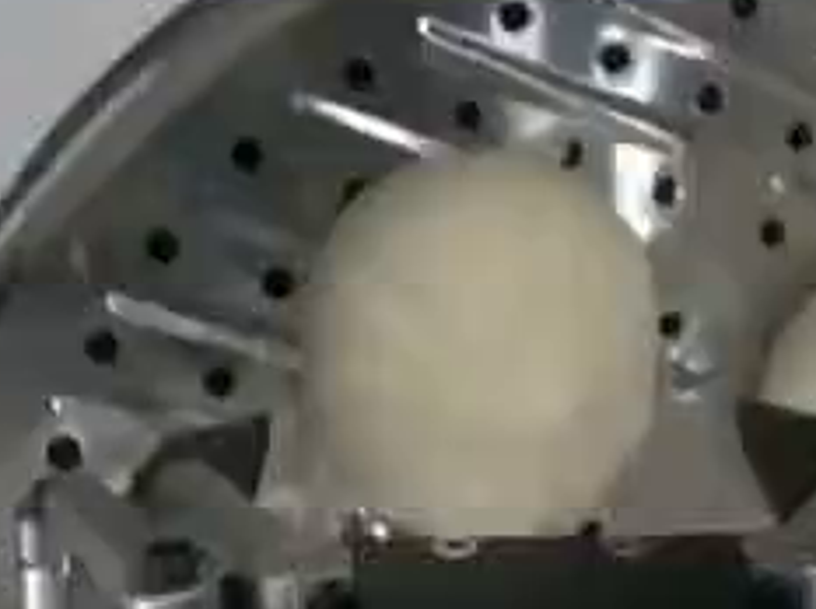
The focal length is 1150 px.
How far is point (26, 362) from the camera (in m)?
0.22
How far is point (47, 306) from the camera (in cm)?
22.0
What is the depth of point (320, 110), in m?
0.23
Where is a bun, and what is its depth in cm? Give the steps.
Pixel: (474, 348)
Edge pixels: (305, 310), (656, 378)
Apparent span = sqrt((656 - 305)^2 + (378 - 310)^2) = 358 px
Actual span ≈ 6.7 cm
Distance from the camera = focal length * actual span / apparent span = 1150 * 6.7 / 358 = 21.5 cm
